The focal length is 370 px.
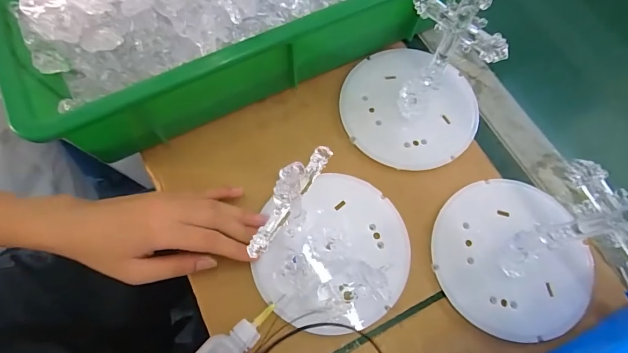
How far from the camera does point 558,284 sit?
30.0 centimetres

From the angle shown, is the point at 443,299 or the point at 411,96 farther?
the point at 411,96

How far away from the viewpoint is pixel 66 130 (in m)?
0.261

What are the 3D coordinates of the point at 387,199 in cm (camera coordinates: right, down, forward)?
(6.5, 2.1, 32.7)

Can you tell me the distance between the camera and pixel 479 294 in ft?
0.983

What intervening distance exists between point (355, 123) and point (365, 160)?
3.8cm

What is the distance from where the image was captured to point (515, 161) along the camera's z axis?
348 millimetres

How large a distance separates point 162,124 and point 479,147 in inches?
11.34

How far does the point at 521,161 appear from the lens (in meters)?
0.350

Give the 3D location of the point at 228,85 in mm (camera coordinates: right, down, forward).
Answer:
(-72, -78, 313)

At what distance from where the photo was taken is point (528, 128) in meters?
0.372

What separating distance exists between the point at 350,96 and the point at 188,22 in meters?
0.159

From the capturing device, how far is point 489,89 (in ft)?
1.255

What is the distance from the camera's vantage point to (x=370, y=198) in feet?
1.074

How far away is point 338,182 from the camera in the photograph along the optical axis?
0.332 metres

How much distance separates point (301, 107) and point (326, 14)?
10.0 centimetres

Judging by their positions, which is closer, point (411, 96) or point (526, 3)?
point (411, 96)

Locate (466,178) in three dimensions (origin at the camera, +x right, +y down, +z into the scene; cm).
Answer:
(13.8, 0.2, 33.4)

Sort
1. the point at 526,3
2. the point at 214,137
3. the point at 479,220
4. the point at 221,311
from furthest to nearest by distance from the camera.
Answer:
the point at 526,3 → the point at 214,137 → the point at 479,220 → the point at 221,311

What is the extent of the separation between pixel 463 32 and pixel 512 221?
0.165 meters

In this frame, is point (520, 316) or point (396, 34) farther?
point (396, 34)

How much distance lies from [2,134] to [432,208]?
770mm

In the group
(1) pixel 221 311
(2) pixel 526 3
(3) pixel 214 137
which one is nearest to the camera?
(1) pixel 221 311
